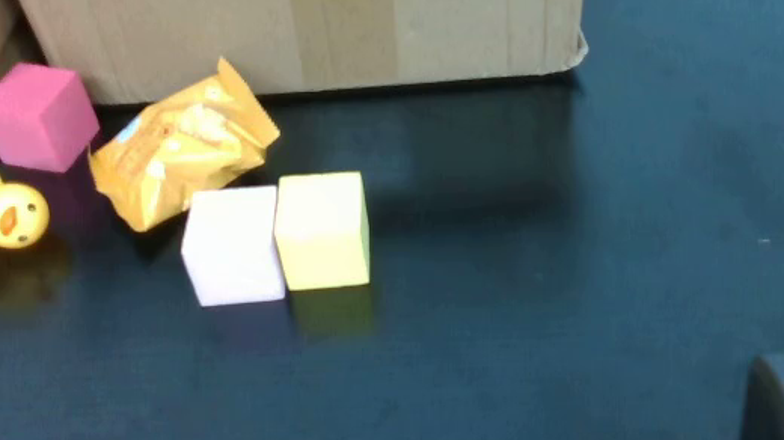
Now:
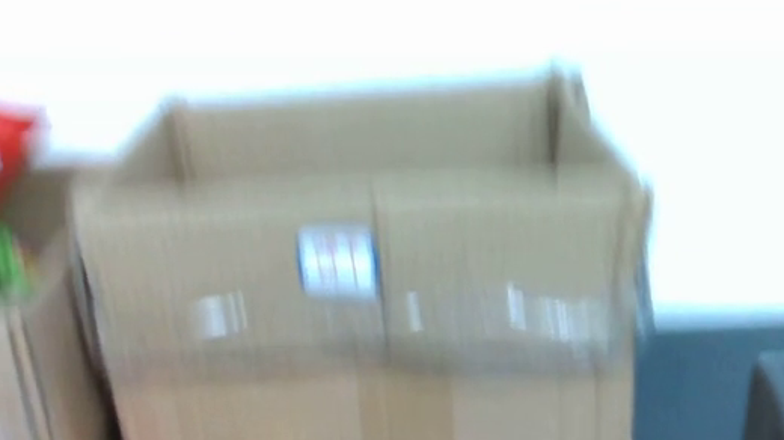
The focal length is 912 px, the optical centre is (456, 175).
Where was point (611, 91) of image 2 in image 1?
out of view
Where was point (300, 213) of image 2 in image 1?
out of view
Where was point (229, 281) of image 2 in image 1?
out of view
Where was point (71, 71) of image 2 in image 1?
out of view
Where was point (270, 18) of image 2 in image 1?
out of view
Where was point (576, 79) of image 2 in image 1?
out of view
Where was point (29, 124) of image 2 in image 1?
out of view
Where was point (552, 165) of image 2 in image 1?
out of view
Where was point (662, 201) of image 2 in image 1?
out of view
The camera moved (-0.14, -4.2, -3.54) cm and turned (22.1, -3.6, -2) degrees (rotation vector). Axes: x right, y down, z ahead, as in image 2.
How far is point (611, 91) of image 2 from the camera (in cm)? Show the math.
Match in image 1: out of view, so can't triangulate
Estimated depth ≈ 66.5 cm
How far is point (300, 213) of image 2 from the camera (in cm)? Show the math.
Match in image 1: out of view, so can't triangulate
Estimated depth ≈ 44.7 cm
